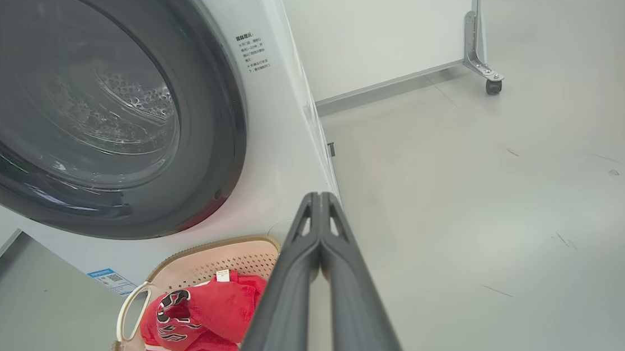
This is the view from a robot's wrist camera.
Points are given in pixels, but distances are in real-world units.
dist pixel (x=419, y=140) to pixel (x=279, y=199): 0.526 m
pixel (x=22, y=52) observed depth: 0.331 m
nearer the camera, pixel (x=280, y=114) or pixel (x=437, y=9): pixel (x=280, y=114)
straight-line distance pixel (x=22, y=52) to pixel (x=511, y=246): 0.806 m
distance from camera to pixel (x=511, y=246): 0.487 m
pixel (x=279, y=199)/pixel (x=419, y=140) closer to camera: pixel (x=279, y=199)
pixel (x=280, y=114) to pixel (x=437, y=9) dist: 0.701 m
